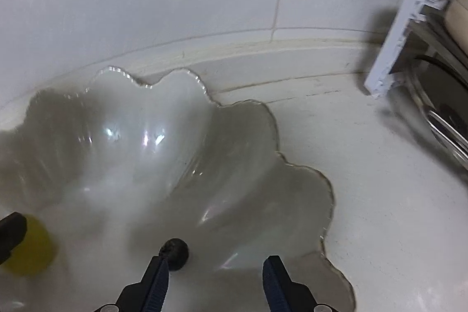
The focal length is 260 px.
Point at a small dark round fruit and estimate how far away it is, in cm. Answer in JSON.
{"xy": [175, 249], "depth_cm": 16.1}
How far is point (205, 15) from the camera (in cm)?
18.6
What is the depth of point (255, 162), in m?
0.156
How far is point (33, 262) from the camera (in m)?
0.145
